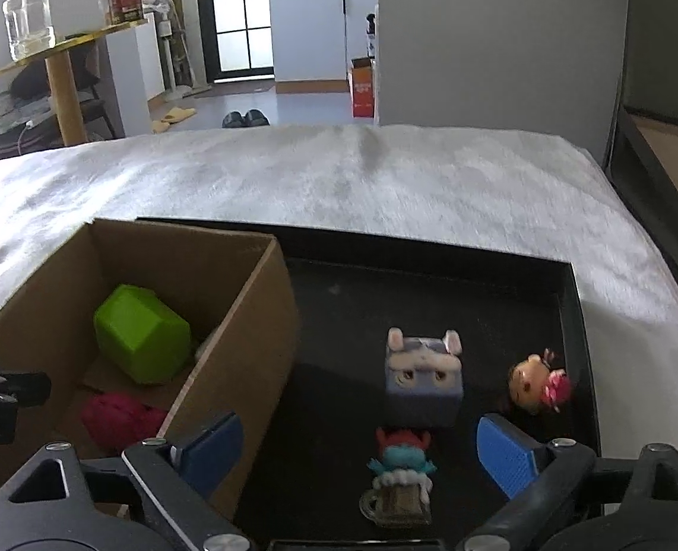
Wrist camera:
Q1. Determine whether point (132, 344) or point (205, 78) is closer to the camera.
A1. point (132, 344)

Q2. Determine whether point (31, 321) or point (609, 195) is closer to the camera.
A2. point (31, 321)

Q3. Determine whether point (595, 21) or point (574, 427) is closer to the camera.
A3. point (574, 427)

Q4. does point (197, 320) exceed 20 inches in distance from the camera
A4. no

